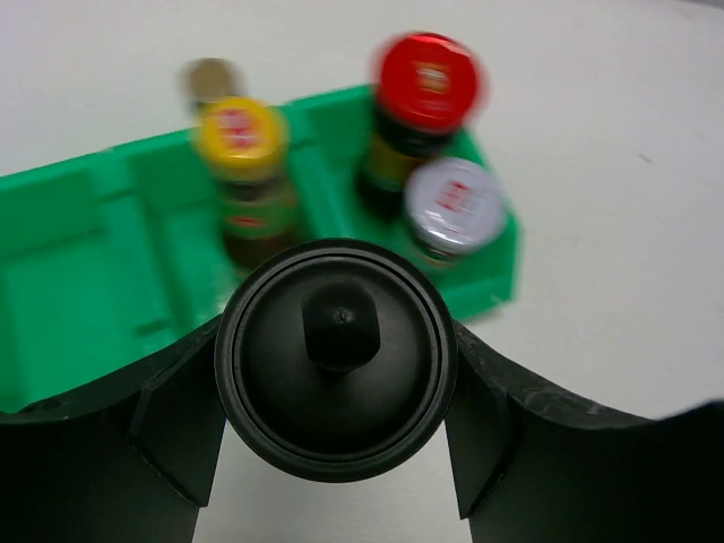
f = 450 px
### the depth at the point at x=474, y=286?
32 centimetres

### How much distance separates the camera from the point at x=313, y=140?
30 centimetres

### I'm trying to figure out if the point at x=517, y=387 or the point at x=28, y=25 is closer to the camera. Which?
The point at x=517, y=387

